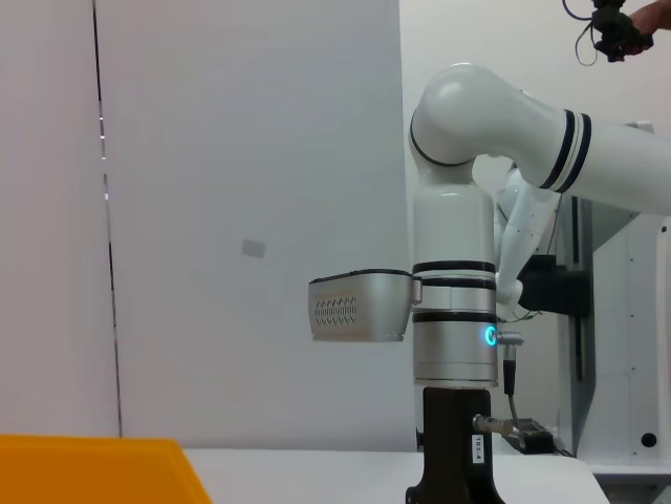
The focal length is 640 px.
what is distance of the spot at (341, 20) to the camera 81cm
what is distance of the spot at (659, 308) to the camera 193cm
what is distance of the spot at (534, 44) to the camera 239cm
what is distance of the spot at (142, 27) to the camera 84cm
